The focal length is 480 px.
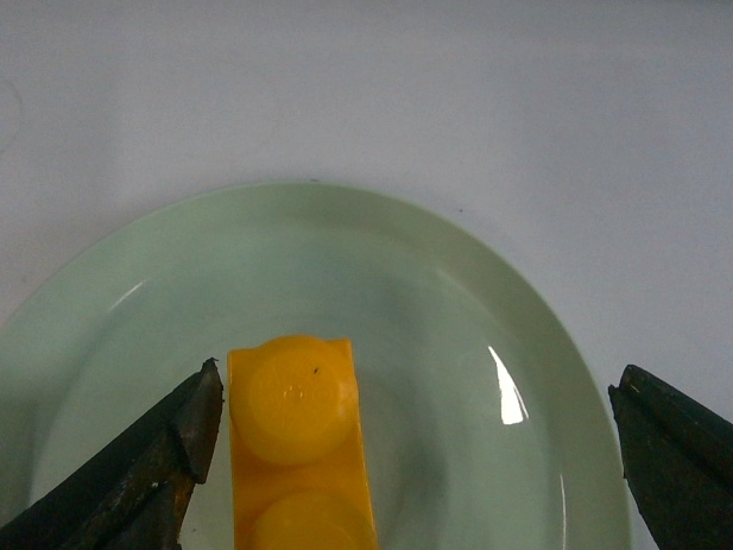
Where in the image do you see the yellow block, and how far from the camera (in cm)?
(297,451), 9.1 cm

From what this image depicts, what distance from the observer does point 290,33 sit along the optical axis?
0.225m

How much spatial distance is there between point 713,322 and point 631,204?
0.191 ft

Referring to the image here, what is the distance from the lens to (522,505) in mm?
142

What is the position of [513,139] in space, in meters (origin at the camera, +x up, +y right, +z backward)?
(0.061, 0.066, -0.216)

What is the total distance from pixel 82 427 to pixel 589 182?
211 millimetres

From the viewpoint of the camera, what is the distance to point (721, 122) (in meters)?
0.241

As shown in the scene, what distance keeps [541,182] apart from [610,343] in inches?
2.92

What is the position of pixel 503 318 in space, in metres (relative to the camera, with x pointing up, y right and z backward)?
(-0.015, 0.047, -0.163)

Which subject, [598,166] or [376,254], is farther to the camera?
[598,166]

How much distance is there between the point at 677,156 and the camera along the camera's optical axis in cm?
22.6

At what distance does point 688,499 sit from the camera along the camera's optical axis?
0.079 metres

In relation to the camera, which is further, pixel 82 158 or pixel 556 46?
pixel 556 46

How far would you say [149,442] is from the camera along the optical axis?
0.077 m

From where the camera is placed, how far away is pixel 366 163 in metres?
0.198

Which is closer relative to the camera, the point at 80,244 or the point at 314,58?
the point at 80,244

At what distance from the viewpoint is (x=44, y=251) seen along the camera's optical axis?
6.48 inches

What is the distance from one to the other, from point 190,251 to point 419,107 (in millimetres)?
120
